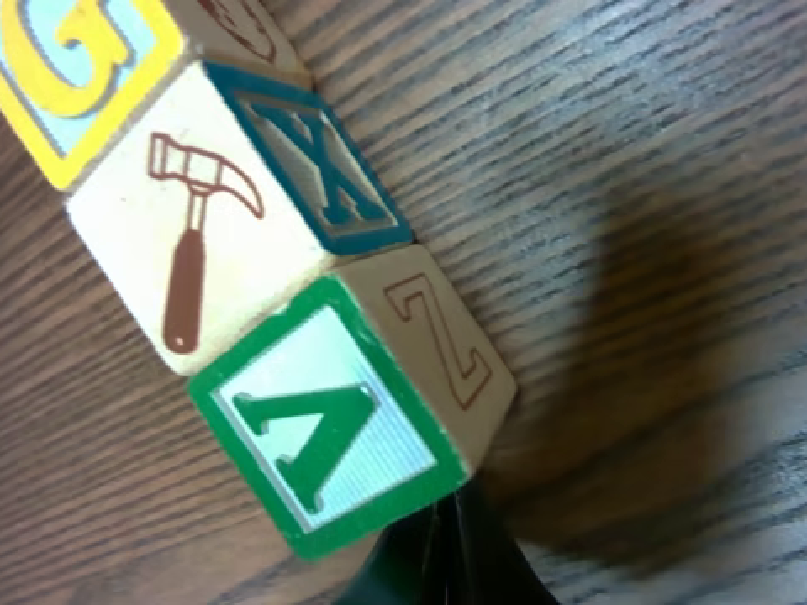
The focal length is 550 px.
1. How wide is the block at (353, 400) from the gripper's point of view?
Maybe 4 cm.
